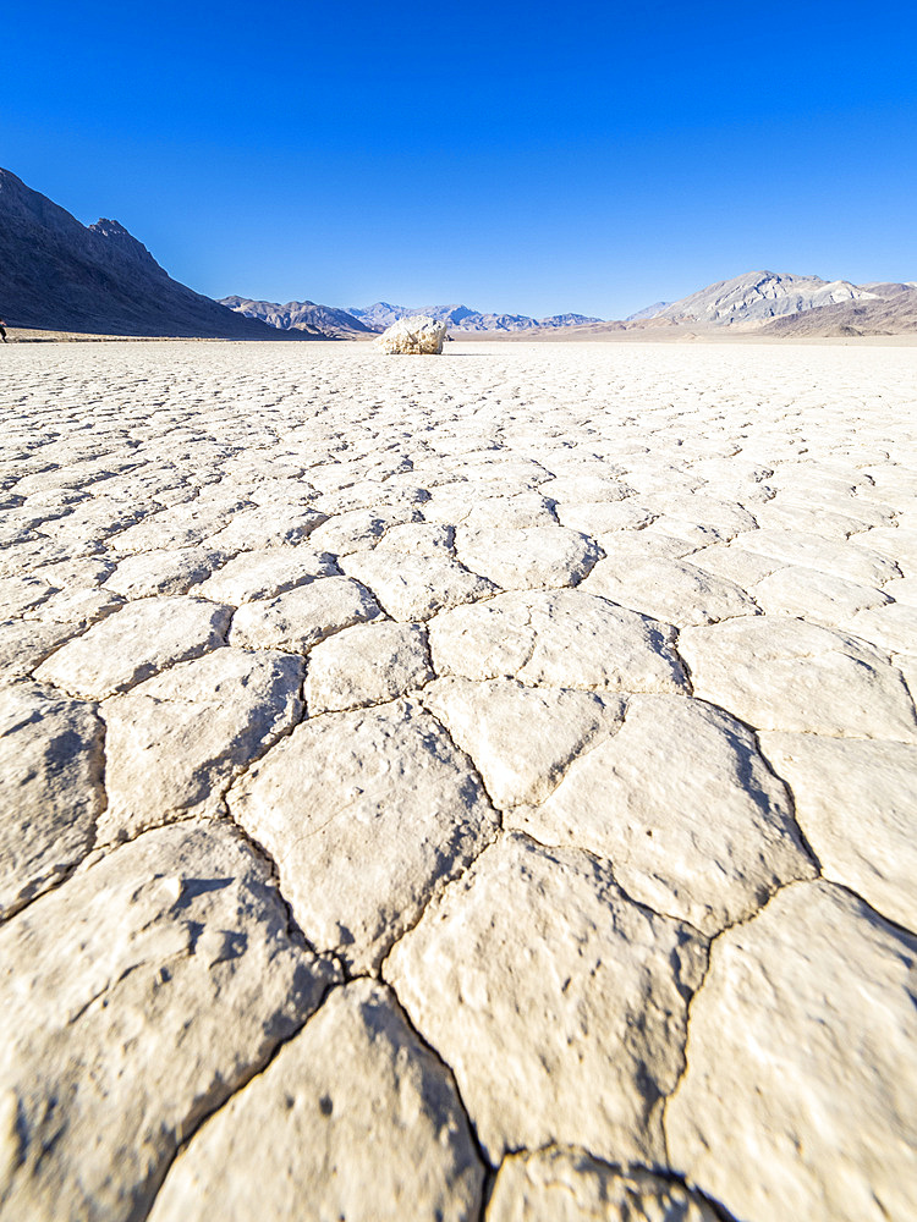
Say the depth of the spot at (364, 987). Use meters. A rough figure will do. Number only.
1.4
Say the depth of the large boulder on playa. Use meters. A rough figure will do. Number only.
2.8
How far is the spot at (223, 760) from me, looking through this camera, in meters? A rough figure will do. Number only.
1.5
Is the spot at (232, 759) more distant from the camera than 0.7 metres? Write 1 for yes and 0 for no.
1
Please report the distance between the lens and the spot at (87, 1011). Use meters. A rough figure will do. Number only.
1.4
